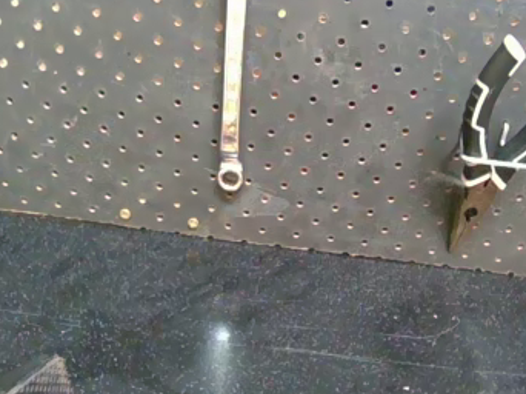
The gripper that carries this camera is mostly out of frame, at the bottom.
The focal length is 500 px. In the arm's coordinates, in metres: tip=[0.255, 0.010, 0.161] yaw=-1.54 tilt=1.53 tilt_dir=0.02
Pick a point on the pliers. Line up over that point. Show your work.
Pliers: pixel (486, 174)
Spot straight below the gripper: below the image
Gap right in the image ≈ 0.113 m
Gap up in the image ≈ 0.226 m
Image right, in the arm's axes = (cos(yaw), sin(yaw)) = (cos(-1.54), sin(-1.54)) = (0.031, -1.000)
Image up, in the arm's axes = (-sin(yaw), cos(yaw)) = (1.000, 0.031)
Move = gap right × image right + gap up × image up = 0.113 × (0.031, -1.000) + 0.226 × (1.000, 0.031) = (0.230, -0.106) m
Goal = tip + move = (0.255, 0.010) + (0.230, -0.106) = (0.485, -0.096) m
Length of the move = √(0.230² + (-0.106)²) = 0.253 m
Already lined up (within 0.02 m)? 0.253 ≥ 0.02, so no
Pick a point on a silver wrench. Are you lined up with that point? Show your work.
Silver wrench: pixel (226, 183)
Spot straight below the gripper: below the image
Gap right in the image ≈ -0.056 m
Gap up in the image ≈ 0.252 m
Image right, in the arm's axes = (cos(yaw), sin(yaw)) = (cos(-1.54), sin(-1.54)) = (0.031, -1.000)
Image up, in the arm's axes = (-sin(yaw), cos(yaw)) = (1.000, 0.031)
Move = gap right × image right + gap up × image up = -0.056 × (0.031, -1.000) + 0.252 × (1.000, 0.031) = (0.250, 0.064) m
Goal = tip + move = (0.255, 0.010) + (0.250, 0.064) = (0.505, 0.074) m
Length of the move = √(0.250² + 0.064²) = 0.258 m
Lined up (within 0.02 m)? 0.258 ≥ 0.02, so no
